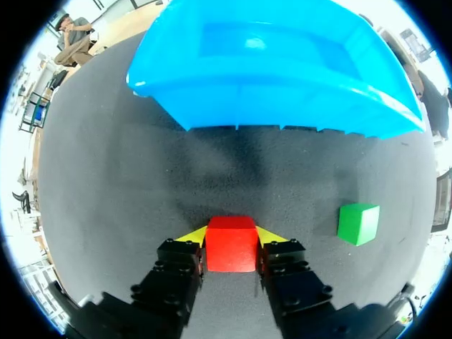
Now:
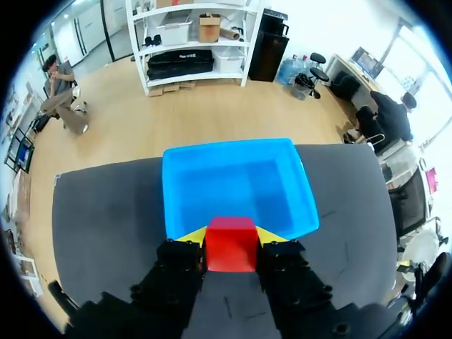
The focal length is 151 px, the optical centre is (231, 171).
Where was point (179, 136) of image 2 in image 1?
hidden
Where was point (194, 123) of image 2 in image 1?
hidden
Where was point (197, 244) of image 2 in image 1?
on the gripper
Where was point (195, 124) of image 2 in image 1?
hidden
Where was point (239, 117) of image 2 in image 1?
hidden
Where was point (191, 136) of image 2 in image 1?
hidden
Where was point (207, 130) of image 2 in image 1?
hidden
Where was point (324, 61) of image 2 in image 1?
out of view
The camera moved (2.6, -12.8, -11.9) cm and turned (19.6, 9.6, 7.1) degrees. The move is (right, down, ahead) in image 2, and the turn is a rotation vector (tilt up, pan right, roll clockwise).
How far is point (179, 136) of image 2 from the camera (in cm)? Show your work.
Match in image 1: hidden, so can't triangulate
Depth ≈ 114.2 cm
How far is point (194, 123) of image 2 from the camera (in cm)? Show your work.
Match in image 1: hidden, so can't triangulate
Depth ≈ 121.3 cm
